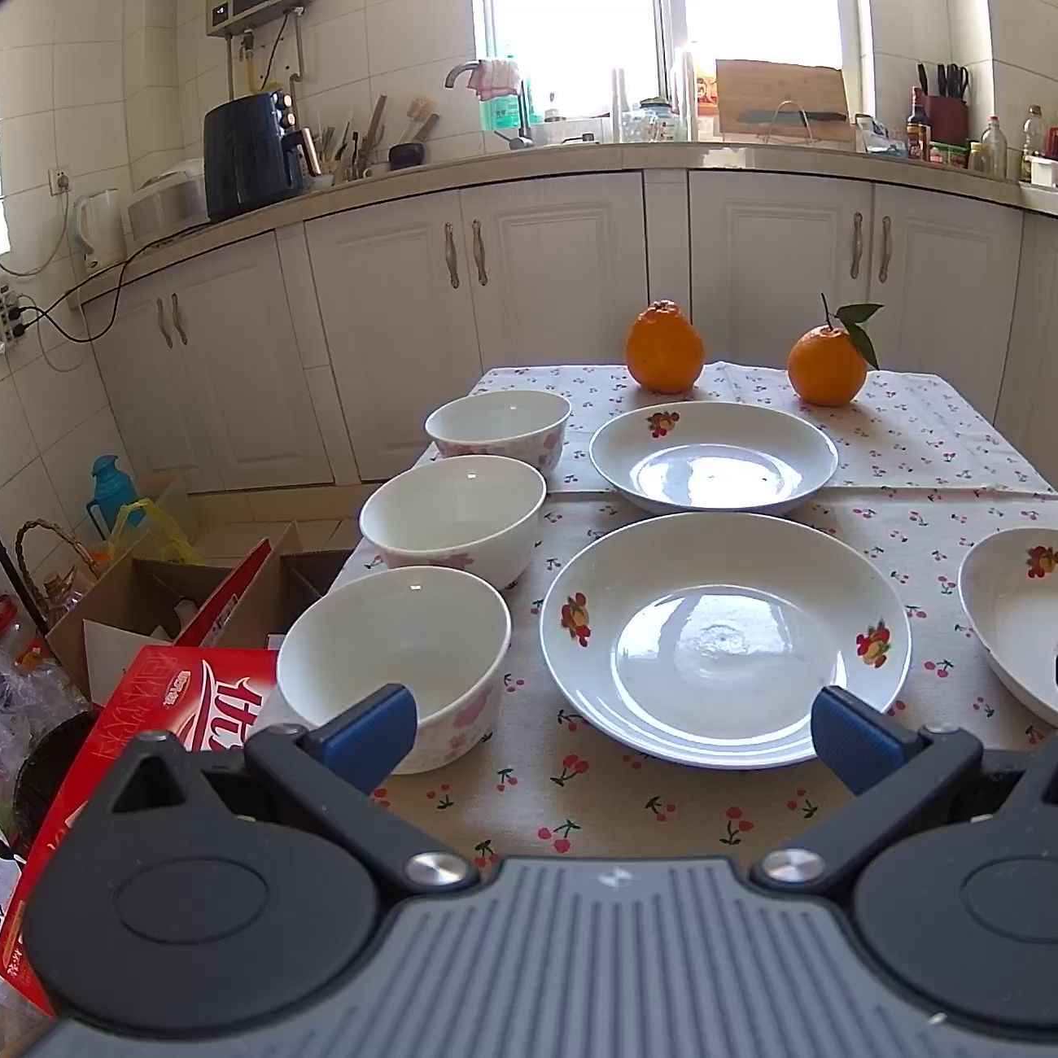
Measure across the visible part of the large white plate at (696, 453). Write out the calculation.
Real size ≈ 18.1 cm
Edges: (591, 456), (837, 458)
Size in the image = sqrt((837 - 591)^2 + (458 - 456)^2) = 246 px
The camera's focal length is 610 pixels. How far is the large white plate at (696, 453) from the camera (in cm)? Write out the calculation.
Depth = focal length * real size / size in the image = 610 * 18.1 / 246 = 44.9 cm
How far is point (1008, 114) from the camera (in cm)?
97.3
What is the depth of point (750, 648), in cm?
30.4
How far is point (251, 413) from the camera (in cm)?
134.9
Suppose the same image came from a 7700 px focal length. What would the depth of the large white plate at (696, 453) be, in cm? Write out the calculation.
Depth = focal length * real size / size in the image = 7700 * 18.1 / 246 = 566.5 cm
